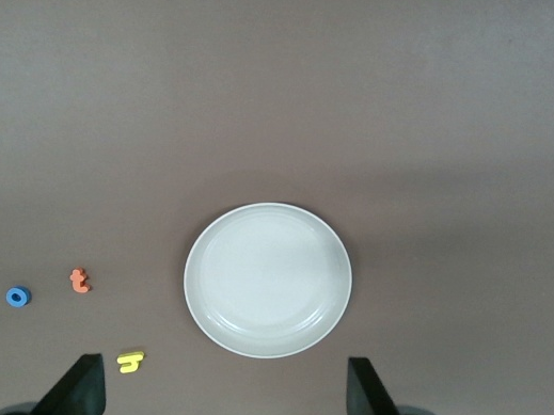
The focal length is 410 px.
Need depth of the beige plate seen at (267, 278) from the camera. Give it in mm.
It's roughly 505 millimetres from the lens.

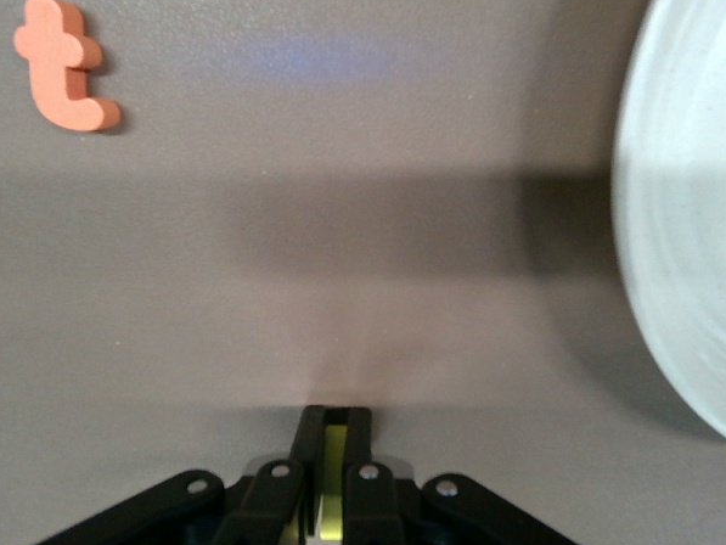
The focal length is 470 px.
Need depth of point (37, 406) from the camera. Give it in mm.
It's roughly 160 millimetres from the lens.

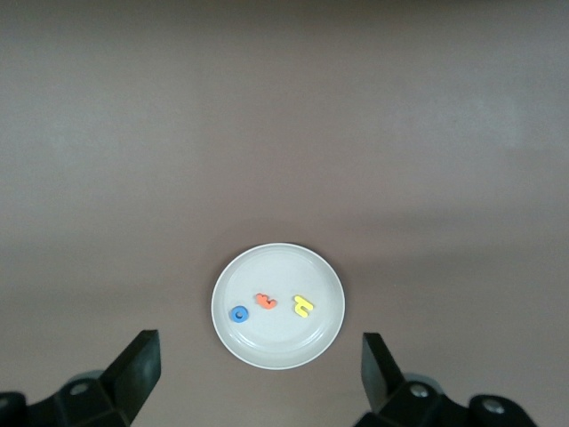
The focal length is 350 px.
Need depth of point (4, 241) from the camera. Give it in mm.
It's roughly 496 millimetres from the lens.

